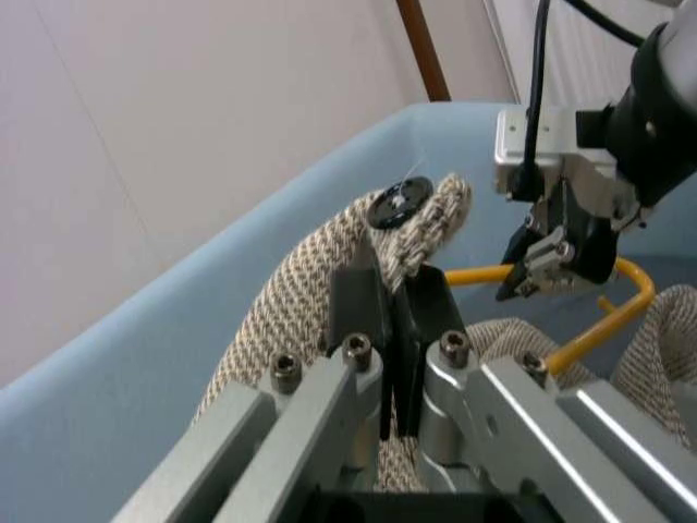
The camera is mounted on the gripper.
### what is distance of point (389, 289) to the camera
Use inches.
Depth: 4.7 in.

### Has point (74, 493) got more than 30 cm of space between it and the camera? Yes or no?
yes

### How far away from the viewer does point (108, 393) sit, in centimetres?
I'd estimate 57.0 cm.

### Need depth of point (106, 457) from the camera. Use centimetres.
Point (106, 457) sits about 56.5 cm away.

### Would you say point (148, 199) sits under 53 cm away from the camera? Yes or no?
no

